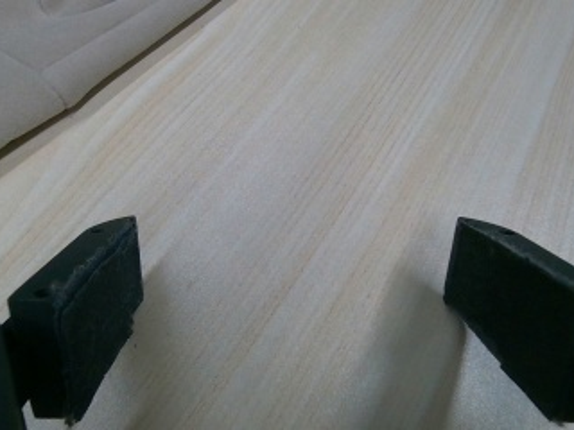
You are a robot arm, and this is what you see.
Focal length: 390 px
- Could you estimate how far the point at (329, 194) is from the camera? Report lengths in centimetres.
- In camera coordinates, the point at (329, 194) has a depth of 12.2 cm.
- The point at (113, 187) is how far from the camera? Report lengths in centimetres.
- The camera sees the point at (113, 187) at a depth of 11.7 cm.
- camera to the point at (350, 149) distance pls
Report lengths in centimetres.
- Seen from the camera, the point at (350, 149) lies at a depth of 13.0 cm.
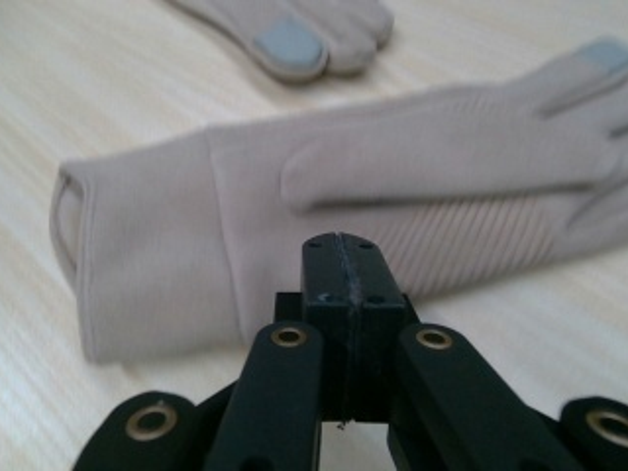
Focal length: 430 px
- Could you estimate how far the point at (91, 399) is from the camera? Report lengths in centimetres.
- In camera coordinates, the point at (91, 399) has a depth of 12.0 cm.
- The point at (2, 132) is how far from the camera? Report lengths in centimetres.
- The camera sees the point at (2, 132) at a depth of 17.1 cm.
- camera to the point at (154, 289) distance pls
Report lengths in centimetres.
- Seen from the camera, the point at (154, 289) lies at a depth of 11.2 cm.
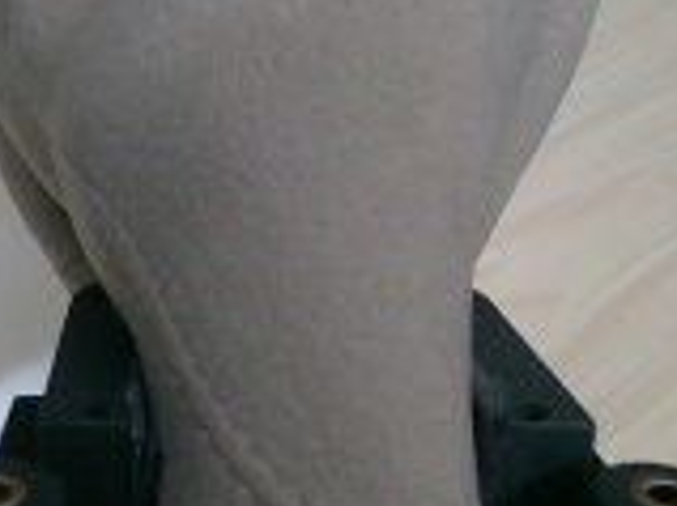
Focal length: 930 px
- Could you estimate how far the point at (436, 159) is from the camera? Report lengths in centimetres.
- In camera coordinates, the point at (436, 159) has a depth of 9.0 cm.
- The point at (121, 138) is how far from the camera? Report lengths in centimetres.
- The camera sees the point at (121, 138) at a depth of 8.5 cm.
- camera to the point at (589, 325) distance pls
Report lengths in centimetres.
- Seen from the camera, the point at (589, 325) lies at a depth of 34.8 cm.
